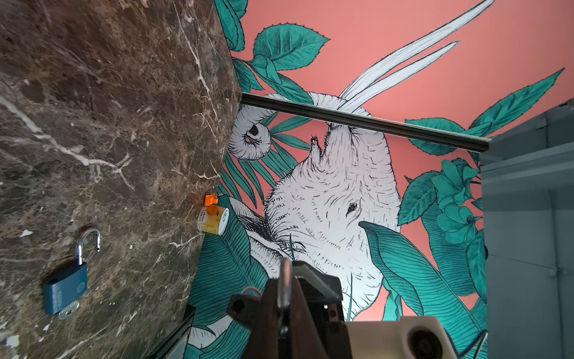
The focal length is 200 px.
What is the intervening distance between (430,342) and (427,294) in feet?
2.23

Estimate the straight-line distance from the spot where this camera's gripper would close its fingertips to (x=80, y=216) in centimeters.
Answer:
27.0

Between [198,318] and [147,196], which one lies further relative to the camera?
[198,318]

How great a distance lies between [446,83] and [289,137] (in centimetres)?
50.2

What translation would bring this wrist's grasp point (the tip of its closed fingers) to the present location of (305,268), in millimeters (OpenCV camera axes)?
(19, 14, 53)

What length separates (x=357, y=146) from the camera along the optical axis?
0.79 m

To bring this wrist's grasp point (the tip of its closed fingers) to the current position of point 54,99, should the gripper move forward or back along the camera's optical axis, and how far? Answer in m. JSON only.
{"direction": "forward", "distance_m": 0.094}

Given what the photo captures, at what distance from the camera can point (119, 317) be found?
32.5 cm

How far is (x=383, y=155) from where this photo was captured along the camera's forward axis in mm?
774

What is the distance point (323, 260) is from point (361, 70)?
57.8 centimetres

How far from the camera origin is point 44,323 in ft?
0.71

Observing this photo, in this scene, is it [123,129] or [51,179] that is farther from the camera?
[123,129]

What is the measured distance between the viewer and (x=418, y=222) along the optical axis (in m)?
0.71

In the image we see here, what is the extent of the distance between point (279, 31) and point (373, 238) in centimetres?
67.2

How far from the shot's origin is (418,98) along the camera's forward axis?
64.1 cm

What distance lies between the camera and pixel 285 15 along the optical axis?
0.48 m

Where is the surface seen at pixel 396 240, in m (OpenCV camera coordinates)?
(0.405, 0.219, 0.703)

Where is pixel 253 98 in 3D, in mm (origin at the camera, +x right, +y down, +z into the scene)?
(-112, -277, 803)

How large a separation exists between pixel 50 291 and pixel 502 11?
80.7cm

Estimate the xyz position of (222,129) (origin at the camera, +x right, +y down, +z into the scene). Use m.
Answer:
(-0.178, -0.126, 0.617)

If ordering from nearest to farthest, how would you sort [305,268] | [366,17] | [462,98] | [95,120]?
[305,268] < [95,120] < [366,17] < [462,98]

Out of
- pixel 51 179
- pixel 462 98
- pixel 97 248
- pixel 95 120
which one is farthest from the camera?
pixel 462 98

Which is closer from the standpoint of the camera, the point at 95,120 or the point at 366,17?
the point at 95,120

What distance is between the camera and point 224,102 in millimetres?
583

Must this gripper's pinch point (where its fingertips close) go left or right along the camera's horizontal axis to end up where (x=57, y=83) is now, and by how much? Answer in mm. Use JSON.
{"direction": "left", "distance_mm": 208}

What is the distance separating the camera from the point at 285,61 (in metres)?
0.61

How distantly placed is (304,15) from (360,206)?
57.7 centimetres
